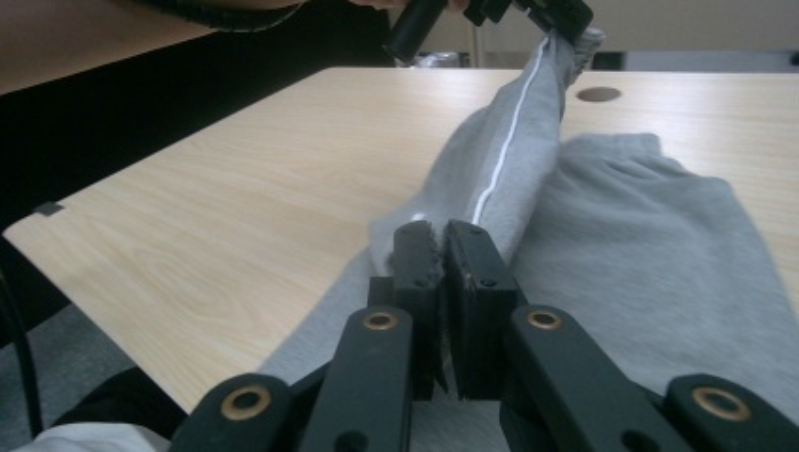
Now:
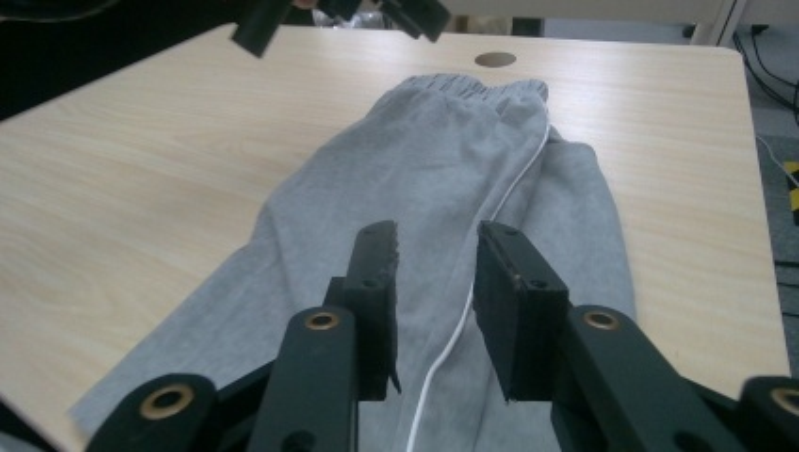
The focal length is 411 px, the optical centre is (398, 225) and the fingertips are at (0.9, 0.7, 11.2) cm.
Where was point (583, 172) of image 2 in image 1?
[722, 207]
